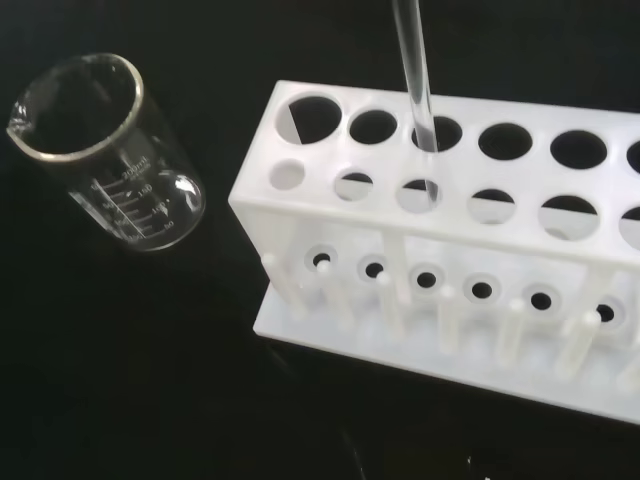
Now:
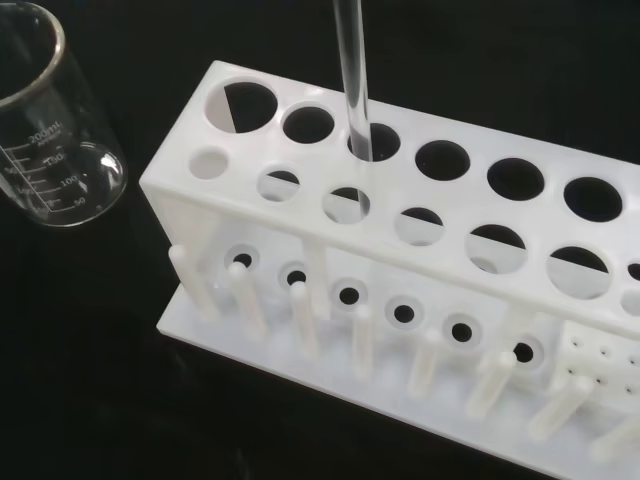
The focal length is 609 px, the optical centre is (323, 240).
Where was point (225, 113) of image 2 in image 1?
[293, 128]
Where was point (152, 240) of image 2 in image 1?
[238, 252]
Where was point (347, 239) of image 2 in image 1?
[425, 227]
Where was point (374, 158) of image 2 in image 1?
[439, 149]
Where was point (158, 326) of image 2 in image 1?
[254, 328]
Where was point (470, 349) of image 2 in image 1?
[551, 316]
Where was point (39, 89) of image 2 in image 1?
[127, 132]
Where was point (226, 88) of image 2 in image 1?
[291, 105]
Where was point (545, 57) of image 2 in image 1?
[585, 24]
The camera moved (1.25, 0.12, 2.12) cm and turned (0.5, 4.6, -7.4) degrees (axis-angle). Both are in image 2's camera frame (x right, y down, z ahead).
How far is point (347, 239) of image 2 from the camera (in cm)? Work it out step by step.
Match in image 1: (425, 227)
Lens distortion: small
Without the rotation = (425, 227) rotated by (-0.5, -4.6, 7.4) degrees = (376, 242)
Shift in x = 376 - 347 = 29 px
Pixels from centre = 376 - 323 = 53 px
Depth = (focal length · move right - pixels from centre · move ahead) / shift = (609 · 1.25 - 53 · 2.12) / 29 = (761.25 - 112.36) / 29 = 648.89 / 29 = 22.4 cm
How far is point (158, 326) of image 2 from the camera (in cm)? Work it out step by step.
Match in image 1: (254, 328)
Lens distortion: small
Without the rotation = (254, 328) rotated by (-0.5, -4.6, 7.4) degrees = (193, 322)
Shift in x = 193 - 158 = 35 px
Pixels from centre = 193 - 323 = -130 px
Depth = (focal length · move right - pixels from centre · move ahead) / shift = (609 · 1.25 - (-130) · 2.12) / 35 = (761.25 - (-275.6)) / 35 = 1036.85 / 35 = 29.6 cm
